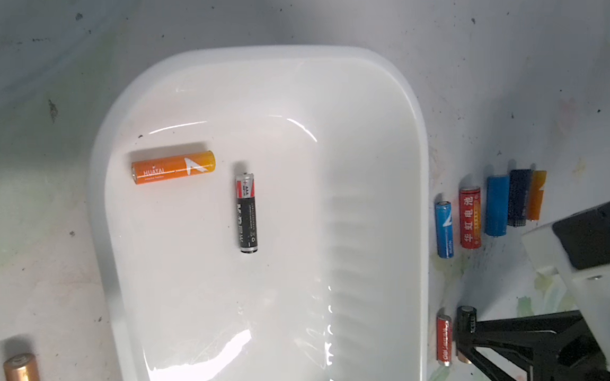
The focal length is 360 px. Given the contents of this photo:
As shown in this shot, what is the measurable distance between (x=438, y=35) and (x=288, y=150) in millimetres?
149

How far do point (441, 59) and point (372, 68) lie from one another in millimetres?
144

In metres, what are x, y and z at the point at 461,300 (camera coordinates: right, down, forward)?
(0.135, 0.095, 0.353)

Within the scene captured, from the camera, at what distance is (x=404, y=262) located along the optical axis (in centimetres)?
21.2

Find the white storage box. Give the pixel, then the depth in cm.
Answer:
[244,338], 21.0 cm

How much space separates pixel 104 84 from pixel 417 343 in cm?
20.7

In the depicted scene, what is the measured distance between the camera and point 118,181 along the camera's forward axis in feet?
0.53

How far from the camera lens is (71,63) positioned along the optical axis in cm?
15.0

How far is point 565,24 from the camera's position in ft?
1.32

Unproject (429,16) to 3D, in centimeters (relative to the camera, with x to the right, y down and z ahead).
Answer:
(8.0, -11.0, 29.1)

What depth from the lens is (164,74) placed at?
0.381ft

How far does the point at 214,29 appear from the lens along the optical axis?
191 millimetres

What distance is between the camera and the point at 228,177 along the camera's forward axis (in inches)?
7.82

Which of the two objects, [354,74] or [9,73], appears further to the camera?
[354,74]

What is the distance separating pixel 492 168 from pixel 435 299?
11.8cm

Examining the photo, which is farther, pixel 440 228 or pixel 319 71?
pixel 440 228

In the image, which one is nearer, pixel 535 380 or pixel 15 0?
pixel 15 0

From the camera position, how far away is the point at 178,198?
18.1 centimetres
